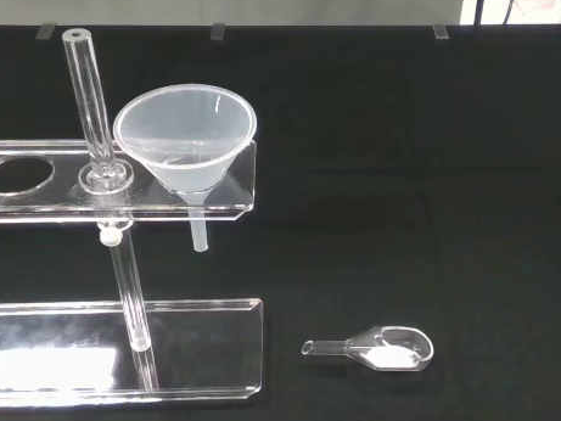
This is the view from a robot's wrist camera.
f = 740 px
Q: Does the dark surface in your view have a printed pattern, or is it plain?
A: Plain black
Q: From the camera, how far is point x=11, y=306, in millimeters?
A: 659mm
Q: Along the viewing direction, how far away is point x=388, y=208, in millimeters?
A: 751mm
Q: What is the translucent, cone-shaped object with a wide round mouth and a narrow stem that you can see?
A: It is a translucent funnel.
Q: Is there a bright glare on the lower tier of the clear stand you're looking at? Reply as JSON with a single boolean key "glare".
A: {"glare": true}
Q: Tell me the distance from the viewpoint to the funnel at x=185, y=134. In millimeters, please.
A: 512mm
